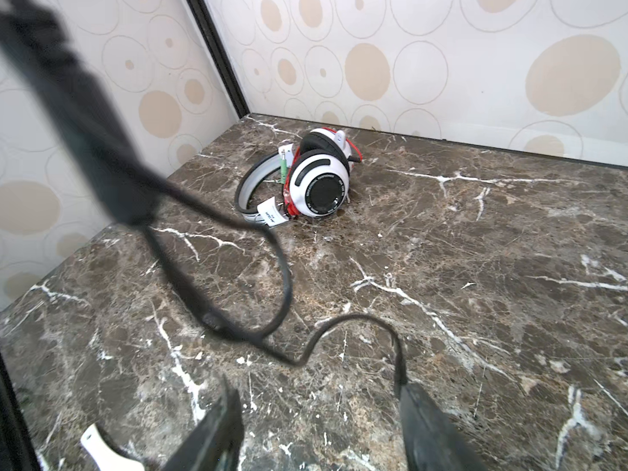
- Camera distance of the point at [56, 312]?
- ~51.8 cm.
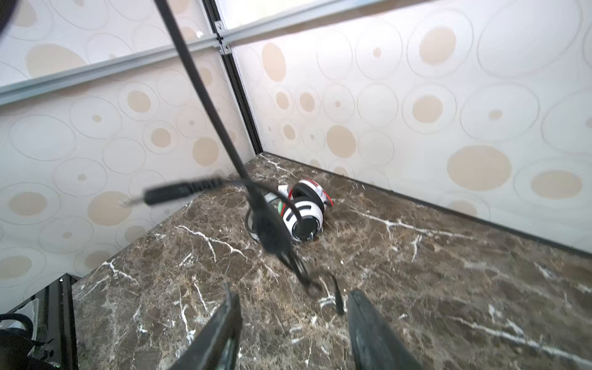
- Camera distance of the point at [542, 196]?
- ~38.9 cm.
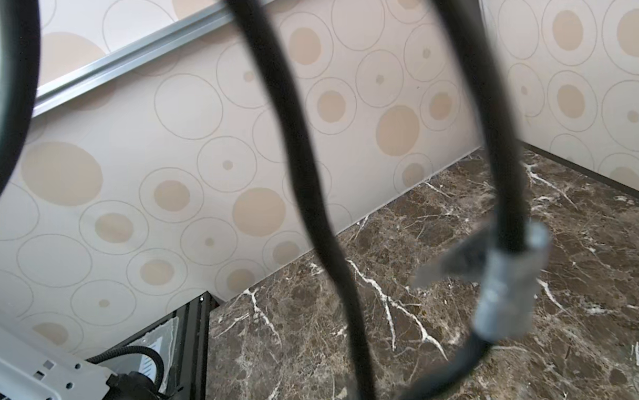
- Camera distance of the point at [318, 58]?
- ~66.8 cm.
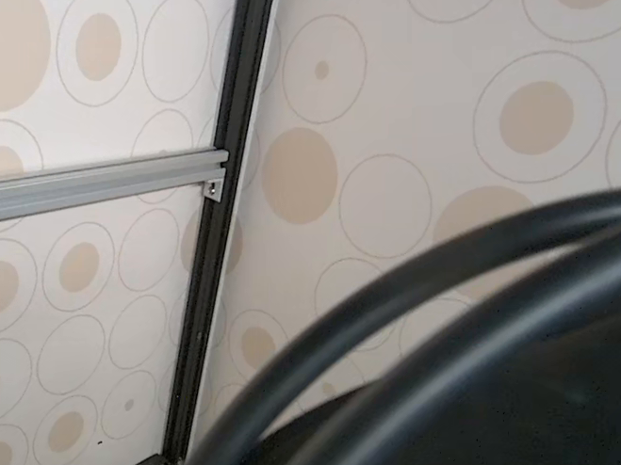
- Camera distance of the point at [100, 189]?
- ~63.9 cm.
